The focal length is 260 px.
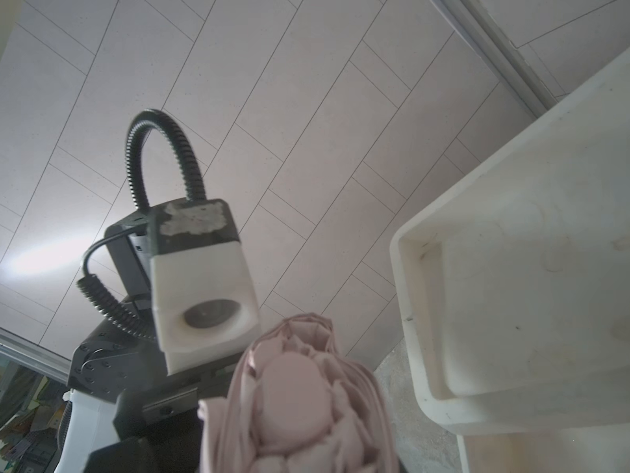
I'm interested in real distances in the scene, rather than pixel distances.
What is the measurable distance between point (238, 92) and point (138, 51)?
189 mm

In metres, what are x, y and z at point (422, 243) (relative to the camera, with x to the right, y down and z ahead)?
(0.125, 0.009, 0.318)

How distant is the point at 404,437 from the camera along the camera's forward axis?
1.593 ft

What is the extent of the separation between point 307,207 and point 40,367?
0.688m

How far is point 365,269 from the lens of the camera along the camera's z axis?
0.628 meters

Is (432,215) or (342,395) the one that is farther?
(432,215)

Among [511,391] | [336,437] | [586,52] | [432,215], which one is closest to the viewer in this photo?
[336,437]

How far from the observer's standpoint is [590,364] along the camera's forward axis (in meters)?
0.162

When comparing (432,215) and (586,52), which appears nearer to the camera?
(432,215)

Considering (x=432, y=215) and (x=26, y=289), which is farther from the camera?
(x=26, y=289)

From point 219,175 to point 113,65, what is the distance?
25.7 centimetres

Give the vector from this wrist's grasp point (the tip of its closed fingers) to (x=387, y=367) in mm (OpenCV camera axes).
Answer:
(172, 230, 521)

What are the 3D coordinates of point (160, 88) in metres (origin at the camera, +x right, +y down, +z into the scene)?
(-0.296, -0.262, 0.501)

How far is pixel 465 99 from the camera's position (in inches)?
21.79

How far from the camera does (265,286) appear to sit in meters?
0.621

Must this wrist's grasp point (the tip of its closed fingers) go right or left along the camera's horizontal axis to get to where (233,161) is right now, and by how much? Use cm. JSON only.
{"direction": "left", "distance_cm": 16.5}

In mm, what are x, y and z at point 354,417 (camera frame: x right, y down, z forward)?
(11, 45, 69)

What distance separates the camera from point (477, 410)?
0.599 ft

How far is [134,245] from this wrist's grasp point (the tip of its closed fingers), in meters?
0.172

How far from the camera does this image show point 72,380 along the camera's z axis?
0.668ft

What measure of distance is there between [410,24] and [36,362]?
1.014 m

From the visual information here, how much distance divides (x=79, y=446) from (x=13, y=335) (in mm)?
579

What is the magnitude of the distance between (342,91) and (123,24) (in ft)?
1.349

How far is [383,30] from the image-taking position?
51.4cm

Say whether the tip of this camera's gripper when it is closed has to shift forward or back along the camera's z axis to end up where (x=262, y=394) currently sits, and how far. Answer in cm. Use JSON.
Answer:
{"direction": "back", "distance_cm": 2.6}

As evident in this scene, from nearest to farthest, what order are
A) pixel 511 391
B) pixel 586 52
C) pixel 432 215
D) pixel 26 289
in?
1. pixel 511 391
2. pixel 432 215
3. pixel 586 52
4. pixel 26 289

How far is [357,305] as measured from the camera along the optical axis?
25.58 inches
